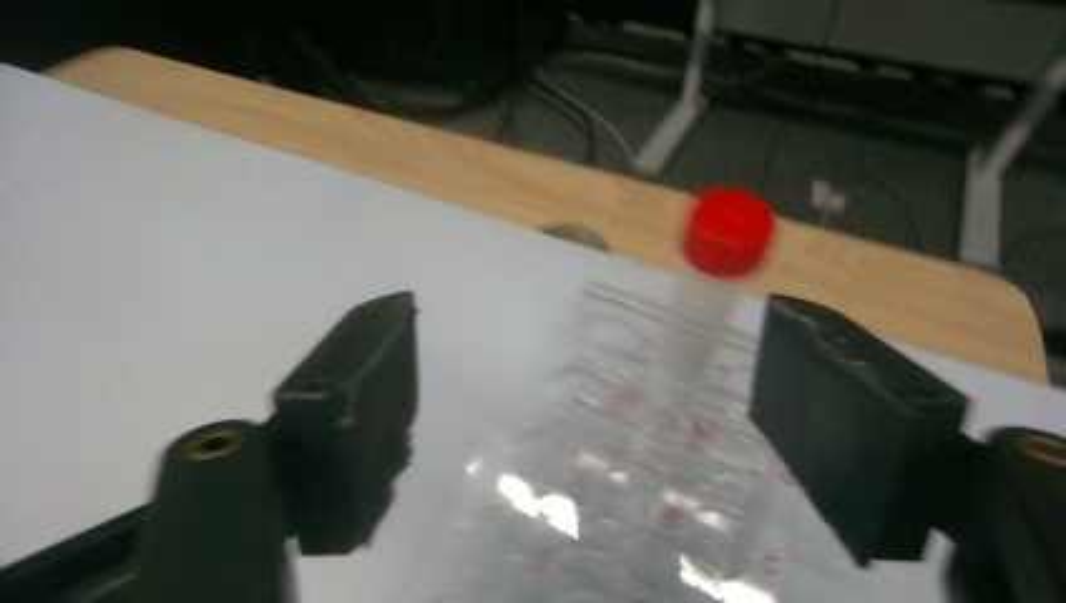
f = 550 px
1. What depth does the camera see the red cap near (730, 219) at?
about 4.9 inches
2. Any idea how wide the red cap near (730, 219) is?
about 0.7 inches
